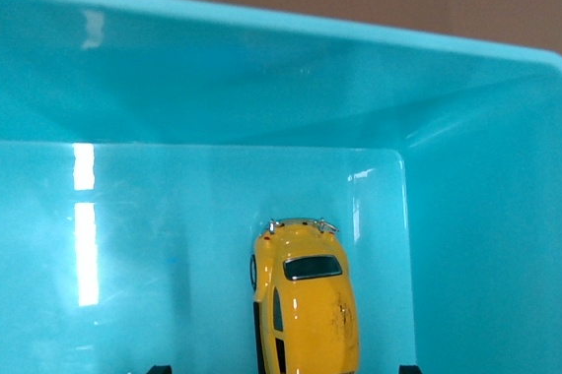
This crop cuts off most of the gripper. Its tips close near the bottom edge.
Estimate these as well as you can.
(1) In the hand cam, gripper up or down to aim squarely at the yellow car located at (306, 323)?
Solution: Shift up, then it points at the yellow car located at (306, 323).
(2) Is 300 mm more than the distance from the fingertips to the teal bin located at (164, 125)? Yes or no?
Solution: Yes.
